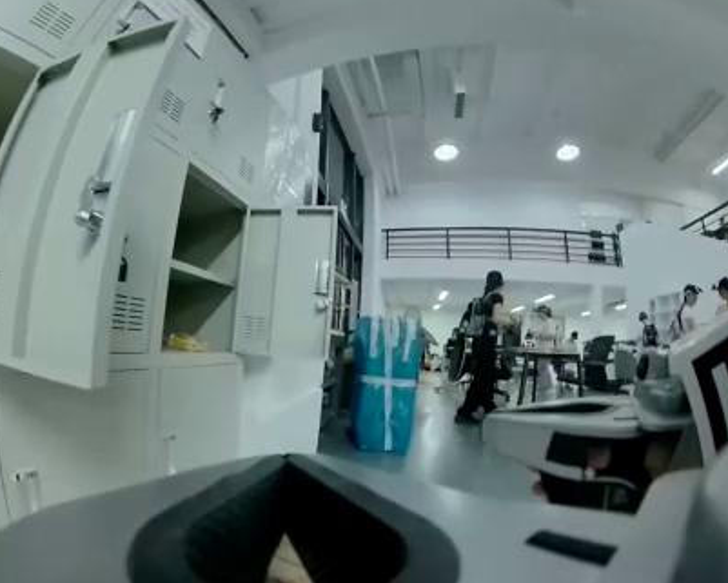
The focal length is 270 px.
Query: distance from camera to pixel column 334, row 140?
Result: 4.455 metres
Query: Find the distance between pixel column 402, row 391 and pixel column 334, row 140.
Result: 4.271 metres
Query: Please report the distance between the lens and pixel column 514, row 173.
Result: 5.923 metres
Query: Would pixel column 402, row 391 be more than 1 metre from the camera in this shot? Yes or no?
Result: Yes
